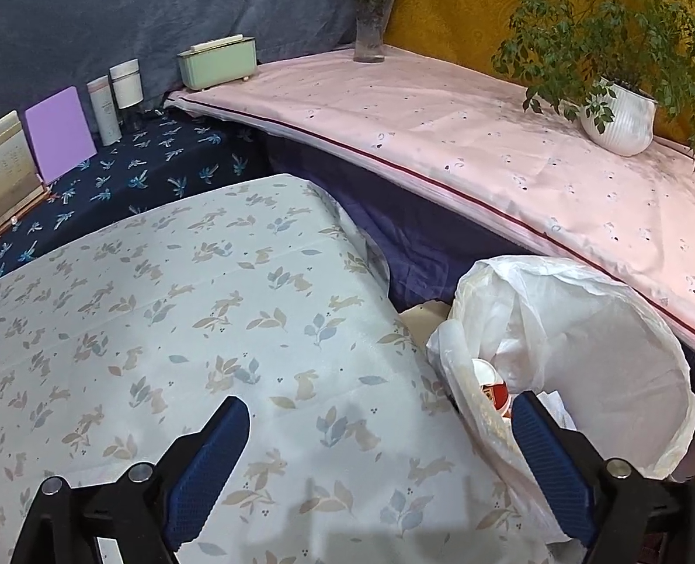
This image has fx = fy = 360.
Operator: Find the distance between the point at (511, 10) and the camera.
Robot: 26.9in.
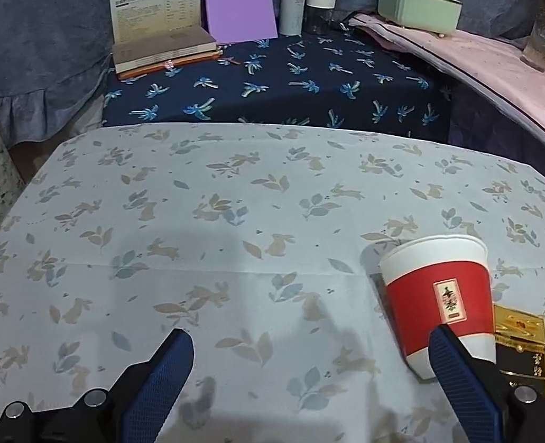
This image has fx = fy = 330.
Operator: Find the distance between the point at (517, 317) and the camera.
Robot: 7.1in.
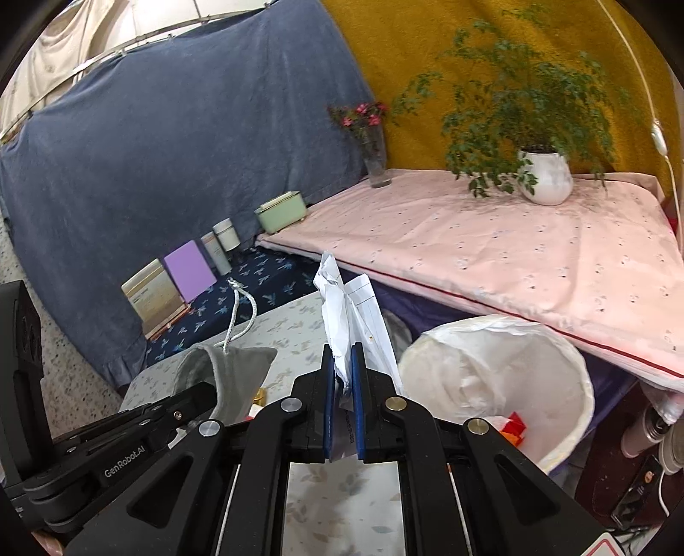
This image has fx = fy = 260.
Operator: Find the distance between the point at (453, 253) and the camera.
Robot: 18.4in.
